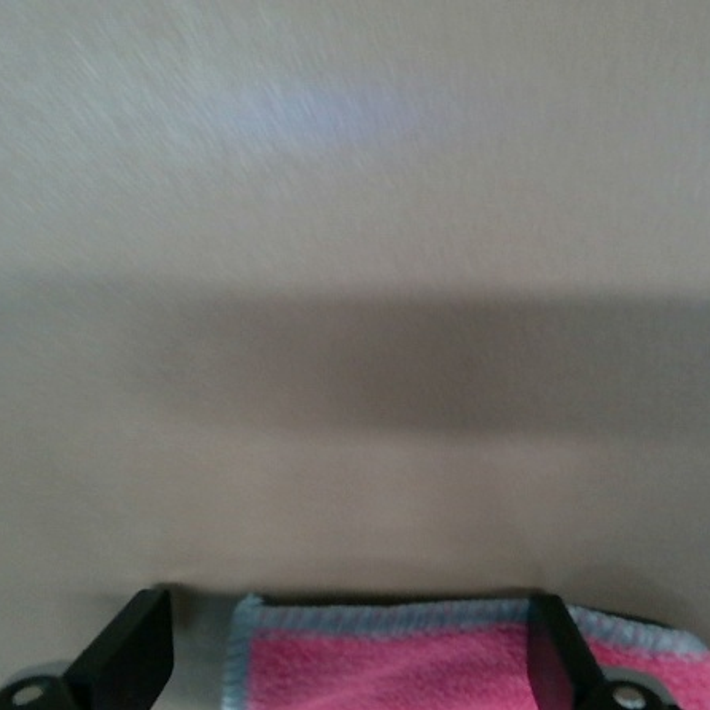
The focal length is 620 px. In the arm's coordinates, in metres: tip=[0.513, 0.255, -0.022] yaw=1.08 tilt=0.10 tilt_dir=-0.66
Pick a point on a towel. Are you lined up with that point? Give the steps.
Towel: pixel (409, 686)
Spot straight below the gripper: (356, 608)
Error right in the picture ≈ 0.014 m
Error up in the picture ≈ -0.007 m
Picture right, in the arm's axes = (cos(yaw), sin(yaw)) = (cos(1.08), sin(1.08)) = (0.471, 0.882)
Picture up, in the arm's axes = (-sin(yaw), cos(yaw)) = (-0.882, 0.471)
Move = error right × picture right + error up × picture up = 0.014 × (0.471, 0.882) + (-0.007) × (-0.882, 0.471) = (0.013, 0.009) m
Goal = tip + move = (0.513, 0.255) + (0.013, 0.009) = (0.526, 0.264) m
Length of the move = √(0.013² + 0.009²) = 0.016 m
Lined up (within 0.02 m)? 0.016 < 0.02, so yes
